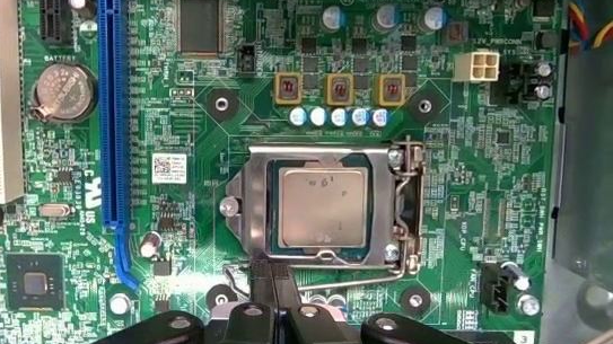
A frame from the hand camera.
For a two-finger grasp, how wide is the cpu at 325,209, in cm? 3.2cm
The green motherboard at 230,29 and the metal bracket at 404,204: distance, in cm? 9.2cm
